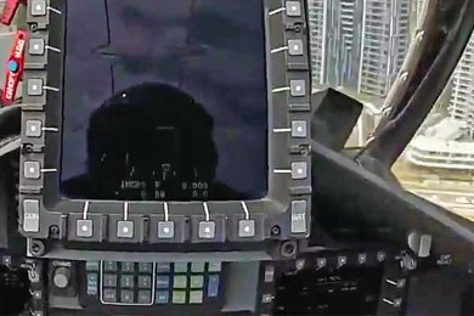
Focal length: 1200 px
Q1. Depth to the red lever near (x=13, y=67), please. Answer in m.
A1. 0.985 meters.

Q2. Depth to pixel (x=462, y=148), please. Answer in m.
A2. 1.066 meters.

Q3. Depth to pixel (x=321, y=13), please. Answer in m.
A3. 1.030 meters.

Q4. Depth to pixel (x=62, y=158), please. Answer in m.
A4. 0.858 meters.

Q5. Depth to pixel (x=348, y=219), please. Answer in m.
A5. 0.951 meters.

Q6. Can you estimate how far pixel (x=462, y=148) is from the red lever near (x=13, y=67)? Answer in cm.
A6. 40.5 centimeters.

